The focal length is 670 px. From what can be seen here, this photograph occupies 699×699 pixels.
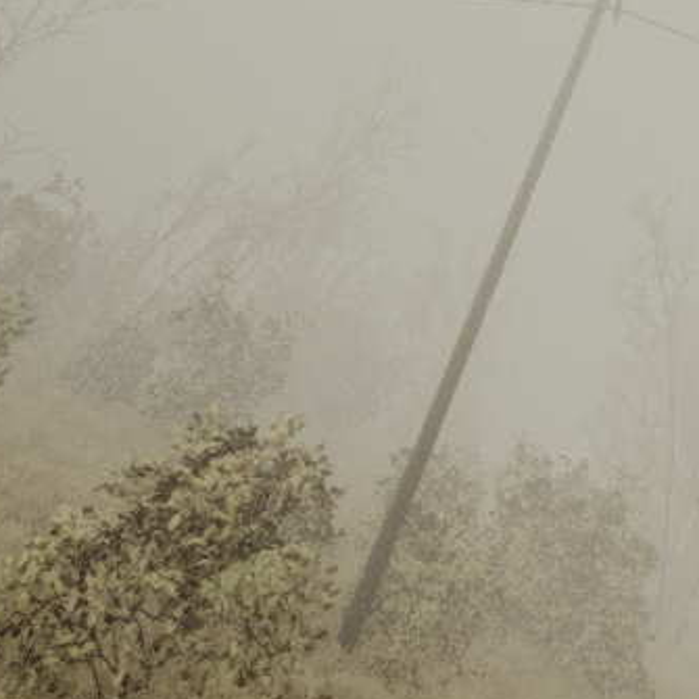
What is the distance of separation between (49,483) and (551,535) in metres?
9.04

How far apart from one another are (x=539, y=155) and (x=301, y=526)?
7069mm

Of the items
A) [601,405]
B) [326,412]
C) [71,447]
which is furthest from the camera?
[601,405]

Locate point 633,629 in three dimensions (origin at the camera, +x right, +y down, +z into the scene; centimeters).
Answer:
(499, 475, 1187)

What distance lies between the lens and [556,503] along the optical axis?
13.0m

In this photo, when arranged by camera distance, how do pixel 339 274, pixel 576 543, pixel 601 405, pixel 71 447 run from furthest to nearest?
pixel 601 405, pixel 339 274, pixel 71 447, pixel 576 543

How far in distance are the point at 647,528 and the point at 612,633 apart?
18.5 ft

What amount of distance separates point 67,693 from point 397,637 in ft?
12.6

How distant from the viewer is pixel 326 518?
10.4 m

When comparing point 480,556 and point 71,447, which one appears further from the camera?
point 71,447

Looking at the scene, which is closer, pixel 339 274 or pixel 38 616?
pixel 38 616

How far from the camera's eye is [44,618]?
7.32 m

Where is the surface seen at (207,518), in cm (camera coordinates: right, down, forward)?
(-129, 157, 734)

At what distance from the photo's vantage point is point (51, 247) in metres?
19.6

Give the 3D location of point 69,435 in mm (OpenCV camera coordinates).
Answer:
(-5494, 1544, 15534)

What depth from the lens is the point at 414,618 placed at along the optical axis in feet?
32.3

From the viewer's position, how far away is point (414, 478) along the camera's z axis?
33.6ft

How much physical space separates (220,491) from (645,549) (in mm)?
8895

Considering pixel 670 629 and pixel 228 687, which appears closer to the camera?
pixel 228 687

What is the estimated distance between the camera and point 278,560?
7068 millimetres

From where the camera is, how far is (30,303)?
1963 cm

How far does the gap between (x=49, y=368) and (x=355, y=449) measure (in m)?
11.1

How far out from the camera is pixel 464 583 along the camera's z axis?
10675 mm
